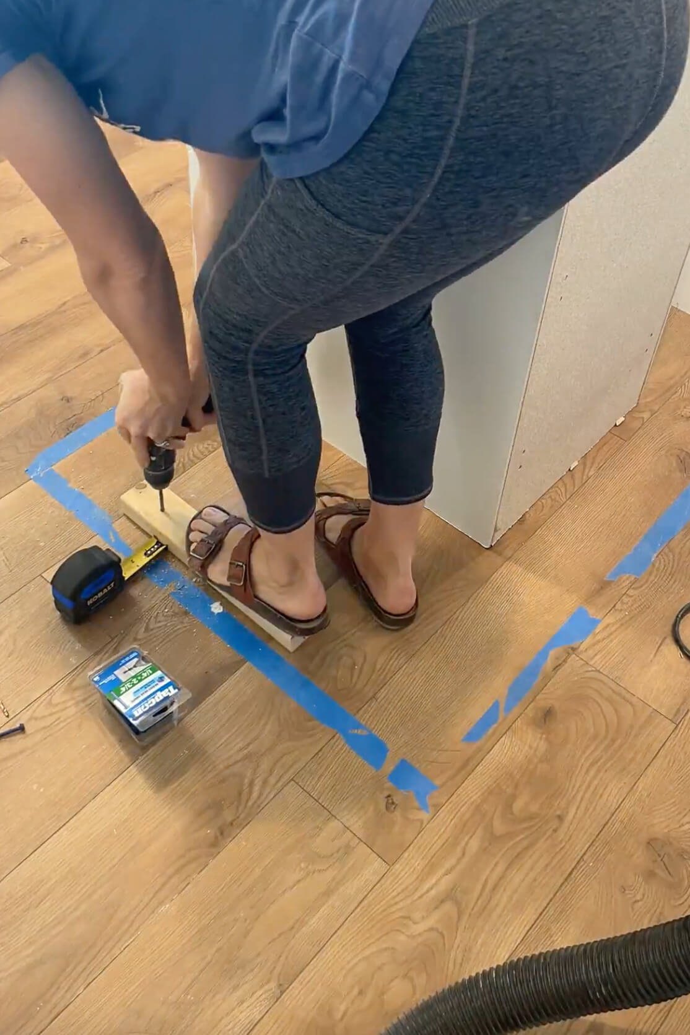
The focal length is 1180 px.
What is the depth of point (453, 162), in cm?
112.9
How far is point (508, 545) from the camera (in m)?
1.89
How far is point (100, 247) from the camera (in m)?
1.24
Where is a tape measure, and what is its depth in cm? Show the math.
Pixel: (96, 578)
Edge pixels: (54, 602), (163, 542)
Span in pixels = √((163 − 54)² + (602 − 542)²) = 124 px
True span ≈ 18.0 cm
Distance from the camera = focal length × true span / span in pixels = 1180 × 18.0 / 124 = 171.3 cm
